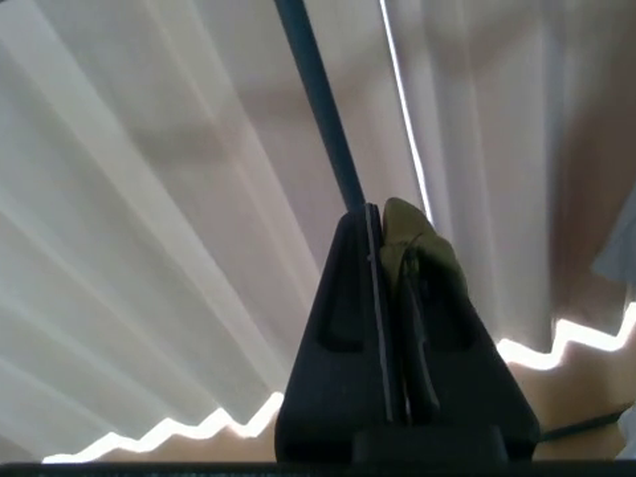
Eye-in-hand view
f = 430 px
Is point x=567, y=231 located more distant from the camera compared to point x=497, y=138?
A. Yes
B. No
A
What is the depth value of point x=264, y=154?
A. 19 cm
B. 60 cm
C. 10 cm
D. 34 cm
B
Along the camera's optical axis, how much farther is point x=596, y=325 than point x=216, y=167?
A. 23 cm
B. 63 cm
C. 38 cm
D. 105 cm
C
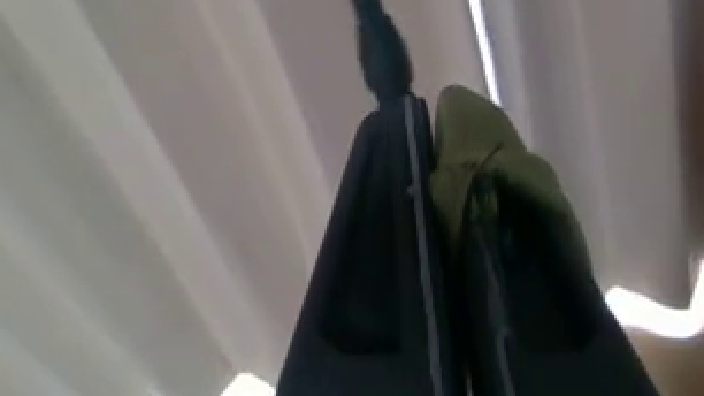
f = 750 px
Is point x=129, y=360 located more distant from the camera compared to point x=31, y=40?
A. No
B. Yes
B
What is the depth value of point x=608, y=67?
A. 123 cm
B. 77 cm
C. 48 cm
B
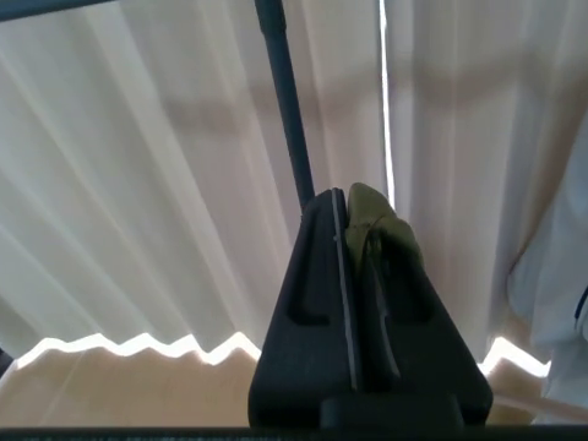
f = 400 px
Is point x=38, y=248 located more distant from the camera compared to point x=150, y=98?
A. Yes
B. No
A
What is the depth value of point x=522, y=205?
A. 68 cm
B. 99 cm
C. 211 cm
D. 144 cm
A
